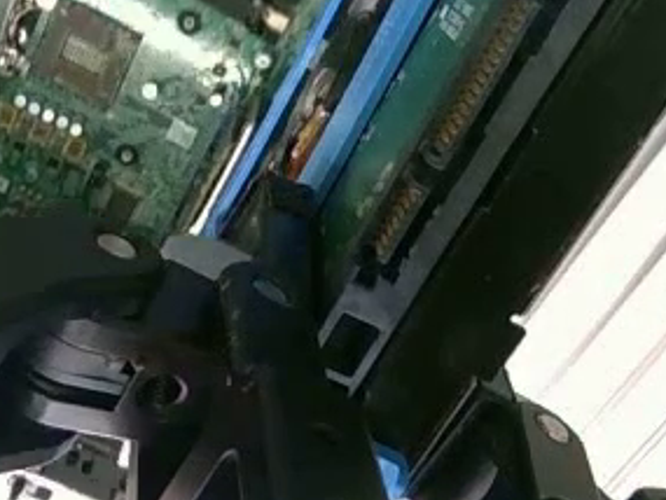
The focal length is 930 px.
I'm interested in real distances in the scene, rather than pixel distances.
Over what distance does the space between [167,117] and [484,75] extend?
360 millimetres

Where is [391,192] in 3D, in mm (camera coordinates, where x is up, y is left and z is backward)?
(8, -8, -126)

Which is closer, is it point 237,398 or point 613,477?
point 237,398

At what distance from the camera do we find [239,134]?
44.5cm

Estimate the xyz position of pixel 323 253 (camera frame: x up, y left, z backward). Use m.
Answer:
(-0.001, 0.001, -0.143)

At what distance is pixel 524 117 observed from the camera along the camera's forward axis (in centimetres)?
11.8

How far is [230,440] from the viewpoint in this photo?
9.4 centimetres

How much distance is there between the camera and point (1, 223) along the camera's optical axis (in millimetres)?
104

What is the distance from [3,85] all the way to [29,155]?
0.121 feet

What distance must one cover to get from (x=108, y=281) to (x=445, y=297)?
0.152 feet

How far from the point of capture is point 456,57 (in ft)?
0.406

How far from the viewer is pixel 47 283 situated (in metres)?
0.098

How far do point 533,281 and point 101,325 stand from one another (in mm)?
57

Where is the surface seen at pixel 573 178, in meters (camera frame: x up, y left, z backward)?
(0.009, -0.031, -0.120)

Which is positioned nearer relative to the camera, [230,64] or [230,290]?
[230,290]

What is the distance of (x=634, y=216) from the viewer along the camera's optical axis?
0.504 metres

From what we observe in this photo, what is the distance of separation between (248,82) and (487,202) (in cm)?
34.5

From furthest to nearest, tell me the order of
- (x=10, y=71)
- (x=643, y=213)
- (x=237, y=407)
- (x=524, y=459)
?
(x=643, y=213)
(x=10, y=71)
(x=524, y=459)
(x=237, y=407)

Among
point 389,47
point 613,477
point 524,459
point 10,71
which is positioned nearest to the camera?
point 524,459

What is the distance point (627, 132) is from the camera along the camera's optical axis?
11.8 cm

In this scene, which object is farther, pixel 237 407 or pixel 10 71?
pixel 10 71

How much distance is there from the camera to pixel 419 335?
12.9 cm
